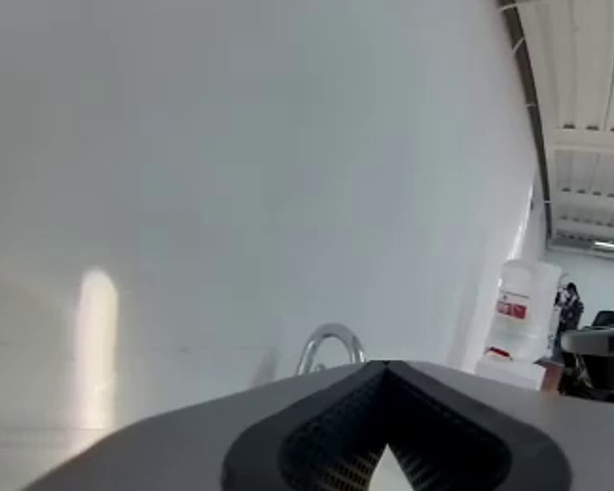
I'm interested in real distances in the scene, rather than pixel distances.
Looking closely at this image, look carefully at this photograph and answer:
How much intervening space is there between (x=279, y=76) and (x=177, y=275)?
1.137 ft

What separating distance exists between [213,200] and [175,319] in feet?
0.588

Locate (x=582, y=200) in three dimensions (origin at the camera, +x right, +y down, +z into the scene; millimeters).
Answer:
(4189, -675, 3091)

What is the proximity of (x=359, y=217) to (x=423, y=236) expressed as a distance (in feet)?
1.120

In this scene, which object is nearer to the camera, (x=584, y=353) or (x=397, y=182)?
(x=584, y=353)

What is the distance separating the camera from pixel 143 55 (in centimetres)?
31.2

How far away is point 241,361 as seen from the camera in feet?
1.642

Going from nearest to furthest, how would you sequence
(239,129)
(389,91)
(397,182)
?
(239,129) < (389,91) < (397,182)

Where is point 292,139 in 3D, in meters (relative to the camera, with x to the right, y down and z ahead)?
(-0.029, -0.183, 0.488)

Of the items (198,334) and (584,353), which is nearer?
(584,353)

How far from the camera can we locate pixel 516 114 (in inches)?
62.66

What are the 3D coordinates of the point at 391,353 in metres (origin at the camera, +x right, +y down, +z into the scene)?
(0.254, 0.347, 0.854)

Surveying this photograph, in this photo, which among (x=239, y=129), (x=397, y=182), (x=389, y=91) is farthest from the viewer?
(x=397, y=182)

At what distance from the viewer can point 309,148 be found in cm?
51.5

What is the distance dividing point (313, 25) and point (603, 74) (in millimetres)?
2428

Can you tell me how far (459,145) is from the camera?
3.137 ft

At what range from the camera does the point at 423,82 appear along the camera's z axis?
0.719m

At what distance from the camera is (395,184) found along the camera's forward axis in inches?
27.94

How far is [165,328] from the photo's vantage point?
407mm

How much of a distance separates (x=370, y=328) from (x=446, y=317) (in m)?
0.587

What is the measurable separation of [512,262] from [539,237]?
437.1 cm

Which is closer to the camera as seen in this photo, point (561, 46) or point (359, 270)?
point (359, 270)

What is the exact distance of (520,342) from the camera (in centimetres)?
98.7
